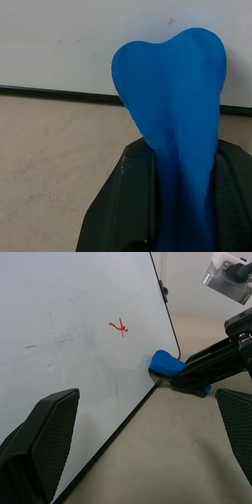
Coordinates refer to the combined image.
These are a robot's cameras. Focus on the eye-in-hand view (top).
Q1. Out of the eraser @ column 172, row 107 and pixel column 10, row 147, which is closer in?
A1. The eraser @ column 172, row 107, I think.

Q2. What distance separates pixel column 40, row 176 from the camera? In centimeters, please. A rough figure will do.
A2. It's roughly 12 cm from the lens.

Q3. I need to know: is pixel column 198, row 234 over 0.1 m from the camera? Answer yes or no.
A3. No.

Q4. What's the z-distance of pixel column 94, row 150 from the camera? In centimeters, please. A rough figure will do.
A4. Close to 12 cm.

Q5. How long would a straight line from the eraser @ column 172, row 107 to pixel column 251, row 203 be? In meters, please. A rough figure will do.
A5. Looks like 0.03 m.

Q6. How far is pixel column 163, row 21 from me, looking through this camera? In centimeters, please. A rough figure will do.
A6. 10 cm or so.

